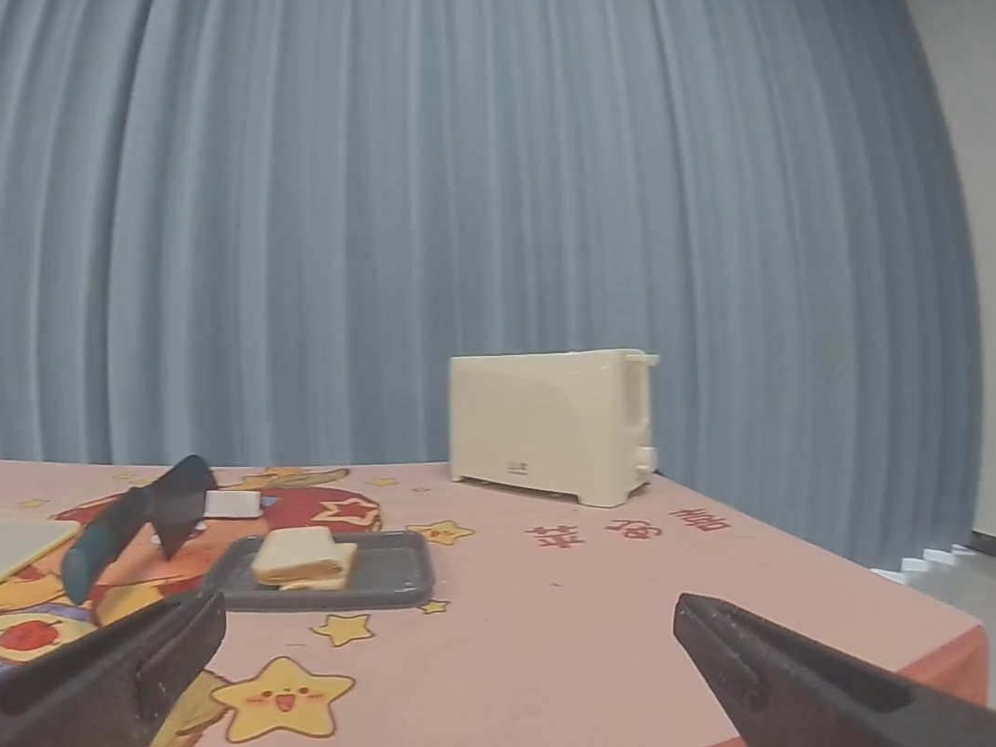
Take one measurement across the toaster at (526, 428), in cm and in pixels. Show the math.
True size ≈ 23.7 cm
Edges: (449, 428), (651, 428)
Apparent size = 651 − 449 = 202 px
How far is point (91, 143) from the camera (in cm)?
107.8
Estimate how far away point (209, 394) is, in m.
1.145
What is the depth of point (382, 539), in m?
0.372
